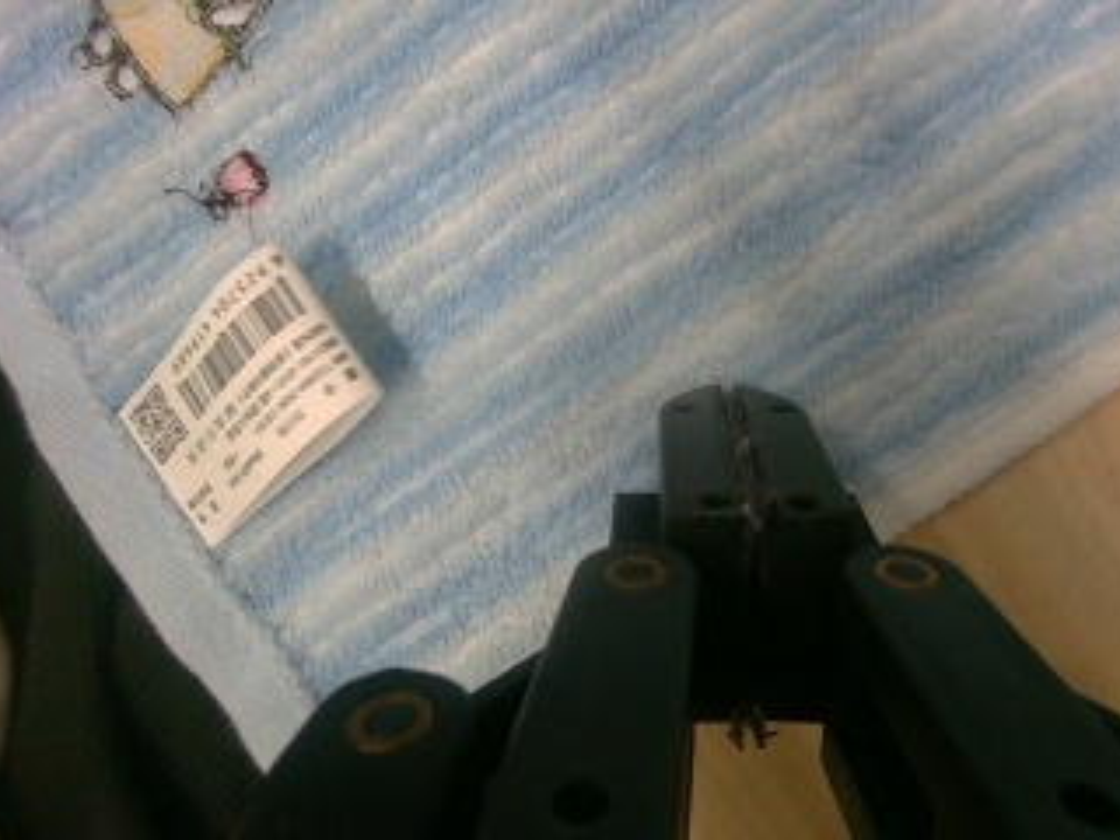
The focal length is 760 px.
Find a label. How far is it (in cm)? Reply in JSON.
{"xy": [250, 383], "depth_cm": 13.5}
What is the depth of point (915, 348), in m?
0.132
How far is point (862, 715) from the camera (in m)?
0.075
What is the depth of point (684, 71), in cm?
13.5
